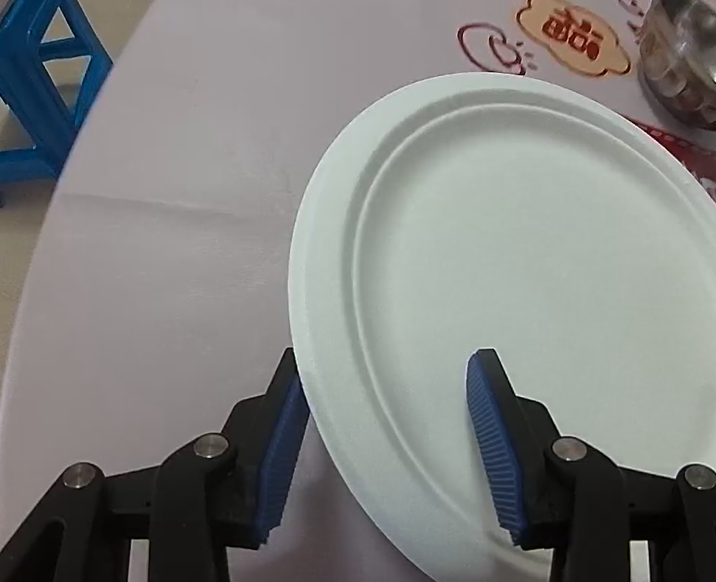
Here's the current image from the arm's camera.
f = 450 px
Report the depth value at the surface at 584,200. 167 mm
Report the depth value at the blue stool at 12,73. 554 mm
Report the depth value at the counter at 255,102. 187 mm
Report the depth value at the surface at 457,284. 145 mm
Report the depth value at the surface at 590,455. 74 mm
